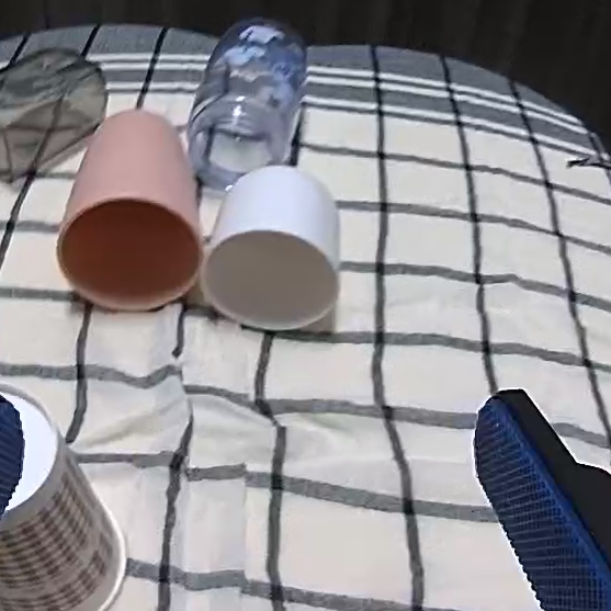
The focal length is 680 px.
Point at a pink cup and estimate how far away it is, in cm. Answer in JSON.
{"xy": [131, 225], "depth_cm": 36.3}
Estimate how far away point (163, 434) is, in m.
0.301
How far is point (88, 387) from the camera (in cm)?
31.8
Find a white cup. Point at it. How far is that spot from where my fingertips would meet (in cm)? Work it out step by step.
Where the fingertips would meet: pixel (256, 407), depth ≈ 12.9 cm
White cup: pixel (271, 270), depth ≈ 33.0 cm
Ahead = object depth − fingertip depth = 33.0 − 12.9 = 20.1 cm
Right of the fingertips ≈ 0.9 cm
Down from the fingertips ≈ -1.2 cm
Total distance = √(ahead² + right² + down²) = √(20.1² + 0.9² + (-1.2)²) = 20.2 cm
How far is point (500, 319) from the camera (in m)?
0.362
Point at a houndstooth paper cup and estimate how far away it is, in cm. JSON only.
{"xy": [52, 567], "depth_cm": 20.3}
